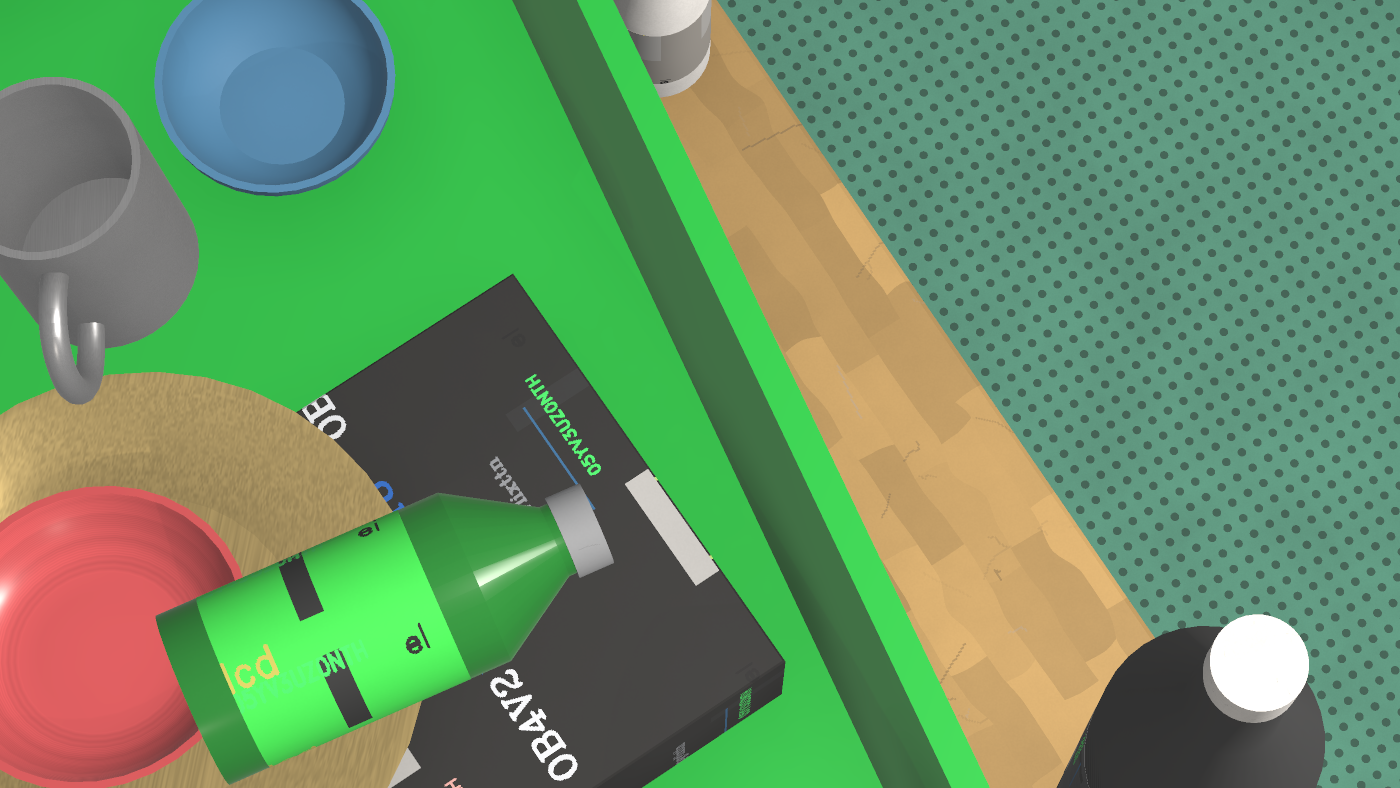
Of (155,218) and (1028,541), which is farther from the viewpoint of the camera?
(1028,541)

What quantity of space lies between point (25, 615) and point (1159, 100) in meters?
1.07

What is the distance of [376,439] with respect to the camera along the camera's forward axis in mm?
1450

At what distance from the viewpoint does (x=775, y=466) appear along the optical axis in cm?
139.1

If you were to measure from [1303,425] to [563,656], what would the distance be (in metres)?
0.92

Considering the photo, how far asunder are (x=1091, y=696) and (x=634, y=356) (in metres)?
0.22

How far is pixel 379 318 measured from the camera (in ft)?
5.00

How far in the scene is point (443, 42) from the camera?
155.8 cm

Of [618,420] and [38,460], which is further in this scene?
[618,420]

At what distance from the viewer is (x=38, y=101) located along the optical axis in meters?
1.39

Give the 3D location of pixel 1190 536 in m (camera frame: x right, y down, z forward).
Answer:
(0.280, 0.081, 2.233)

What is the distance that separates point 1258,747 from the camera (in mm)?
1238

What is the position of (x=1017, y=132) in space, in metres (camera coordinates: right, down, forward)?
(0.186, -0.154, 2.302)

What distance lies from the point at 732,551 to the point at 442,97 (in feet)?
0.71

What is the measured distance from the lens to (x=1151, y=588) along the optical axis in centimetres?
222.5

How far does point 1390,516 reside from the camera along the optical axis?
7.340 ft

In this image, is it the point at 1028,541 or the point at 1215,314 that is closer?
the point at 1028,541
